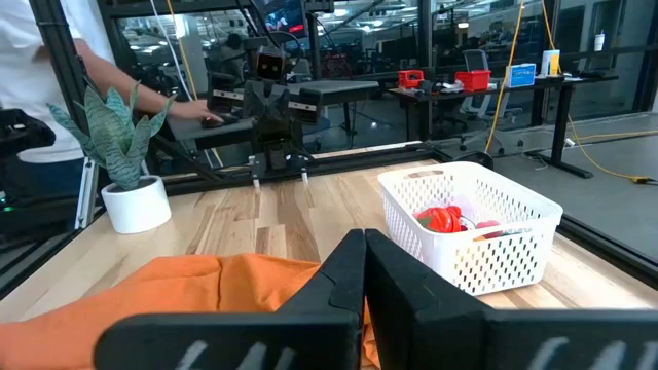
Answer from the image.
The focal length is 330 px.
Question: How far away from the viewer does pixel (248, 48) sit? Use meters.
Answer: around 0.565 m

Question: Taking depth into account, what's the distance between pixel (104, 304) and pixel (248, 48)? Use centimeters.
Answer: around 42.9 cm

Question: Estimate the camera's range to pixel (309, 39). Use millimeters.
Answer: around 1296 mm

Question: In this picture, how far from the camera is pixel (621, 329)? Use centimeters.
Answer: around 3.6 cm

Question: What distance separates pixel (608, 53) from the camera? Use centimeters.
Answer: around 386.0 cm

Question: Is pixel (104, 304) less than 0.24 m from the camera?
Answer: no

